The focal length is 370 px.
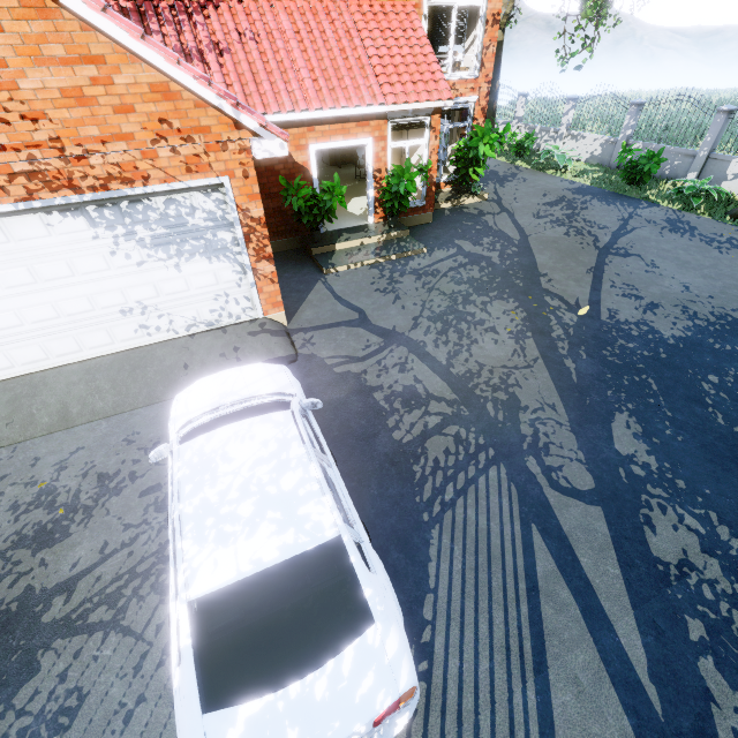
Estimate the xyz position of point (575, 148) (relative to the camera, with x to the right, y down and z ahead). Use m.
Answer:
(9.94, -10.60, 17.72)

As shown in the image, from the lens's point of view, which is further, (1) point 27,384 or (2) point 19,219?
(1) point 27,384

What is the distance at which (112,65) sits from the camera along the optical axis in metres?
4.55

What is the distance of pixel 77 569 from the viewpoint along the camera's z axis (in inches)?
161

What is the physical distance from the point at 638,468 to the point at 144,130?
801 cm

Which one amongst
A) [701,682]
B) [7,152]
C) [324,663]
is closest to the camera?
[324,663]

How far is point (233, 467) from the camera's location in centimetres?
330

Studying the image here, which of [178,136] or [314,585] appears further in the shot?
[178,136]

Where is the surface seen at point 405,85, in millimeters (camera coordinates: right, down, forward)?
(942, -7342, 9570)

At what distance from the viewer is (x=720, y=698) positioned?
123 inches

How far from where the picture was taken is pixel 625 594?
3.73 metres

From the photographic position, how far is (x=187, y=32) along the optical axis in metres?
8.33

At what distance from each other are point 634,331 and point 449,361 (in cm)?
380

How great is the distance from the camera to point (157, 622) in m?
3.68

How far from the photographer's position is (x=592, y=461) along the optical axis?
16.2 feet

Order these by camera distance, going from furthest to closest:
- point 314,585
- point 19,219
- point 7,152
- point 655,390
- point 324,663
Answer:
point 655,390 → point 19,219 → point 7,152 → point 314,585 → point 324,663

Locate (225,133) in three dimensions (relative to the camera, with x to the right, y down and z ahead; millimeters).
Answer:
(-2100, -3450, 5398)

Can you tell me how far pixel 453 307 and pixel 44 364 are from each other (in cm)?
773

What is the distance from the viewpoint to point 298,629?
8.87 ft

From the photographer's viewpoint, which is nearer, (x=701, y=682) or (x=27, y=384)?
(x=701, y=682)

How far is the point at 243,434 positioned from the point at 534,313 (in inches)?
258

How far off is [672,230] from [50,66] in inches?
570

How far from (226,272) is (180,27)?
21.4 ft
